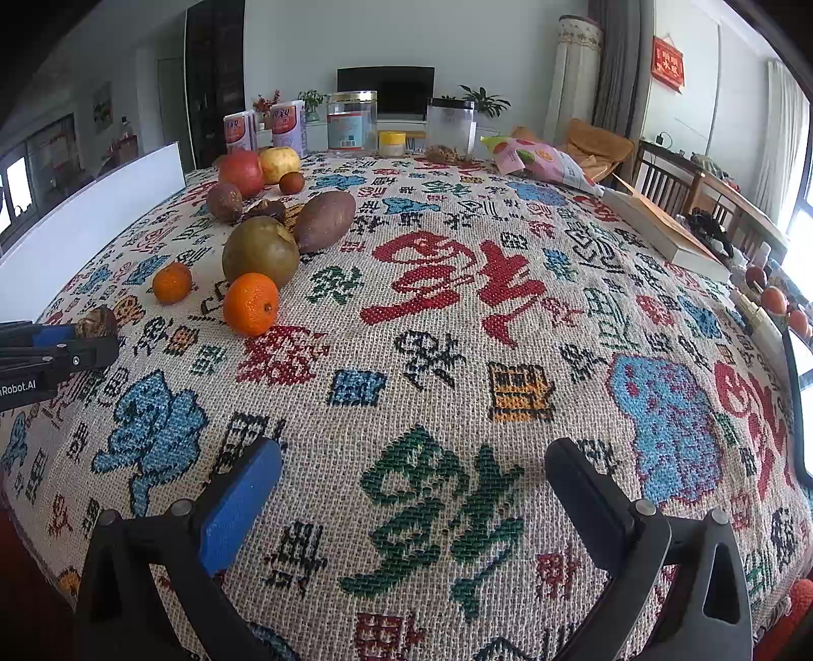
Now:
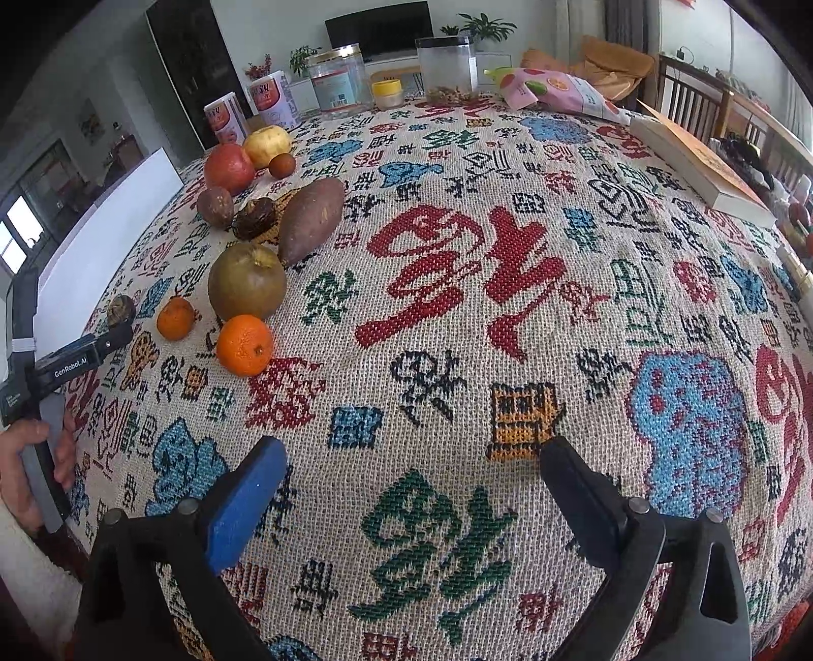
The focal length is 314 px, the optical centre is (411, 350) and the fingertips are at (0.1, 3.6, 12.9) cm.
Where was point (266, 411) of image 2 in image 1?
[261, 368]
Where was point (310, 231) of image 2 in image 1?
[325, 228]
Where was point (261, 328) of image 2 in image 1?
[274, 290]
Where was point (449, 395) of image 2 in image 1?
[450, 367]
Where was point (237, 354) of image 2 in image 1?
[247, 303]
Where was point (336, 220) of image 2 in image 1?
[345, 229]
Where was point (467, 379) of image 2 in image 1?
[466, 356]
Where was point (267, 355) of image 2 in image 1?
[271, 318]
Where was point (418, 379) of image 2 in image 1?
[421, 353]
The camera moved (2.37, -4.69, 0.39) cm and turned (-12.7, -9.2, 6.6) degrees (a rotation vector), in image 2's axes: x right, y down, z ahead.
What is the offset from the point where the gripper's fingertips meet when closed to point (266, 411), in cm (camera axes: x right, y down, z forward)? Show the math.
Same point in image 1: (261, 368)
Lens distortion: small
Without the rotation = (261, 368) rotated by (12.7, 9.2, -6.6) degrees = (317, 312)
Parallax in y = 312 - 411 = -99 px
Pixels from centre = 312 - 350 = -38 px
Depth = (focal length * move down - pixels from centre * move ahead) / parallax = (314 * (-4.69) - (-38) * 0.39) / (-99) = (-1472.66 - (-14.82)) / (-99) = -1457.84 / (-99) = 14.7 cm
Right of the camera ≈ -7.5 cm
Down from the camera ≈ 3.2 cm
Offset = (right, down, depth) - fingertips = (-7.5, 3.2, 14.7) - (0.1, 3.6, 12.9) = (-7.6, -0.4, 1.8) cm
Is that point where the fingertips would close? no
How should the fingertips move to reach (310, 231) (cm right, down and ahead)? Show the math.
Same point in image 1: (325, 228)
Lens distortion: small
Without the rotation = (325, 228) rotated by (12.7, 9.2, -6.6) degrees = (352, 155)
Parallax in y = 155 - 231 = -76 px
Pixels from centre = 155 - 350 = -195 px
Depth = (focal length * move down - pixels from centre * move ahead) / parallax = (314 * (-4.69) - (-195) * 0.39) / (-76) = (-1472.66 - (-76.05)) / (-76) = -1396.61 / (-76) = 18.4 cm
Right of the camera ≈ -6.4 cm
Down from the camera ≈ -7.6 cm
Offset = (right, down, depth) - fingertips = (-6.4, -7.6, 18.4) - (0.1, 3.6, 12.9) = (-6.5, -11.2, 5.5) cm
Is that point where the fingertips would close? no
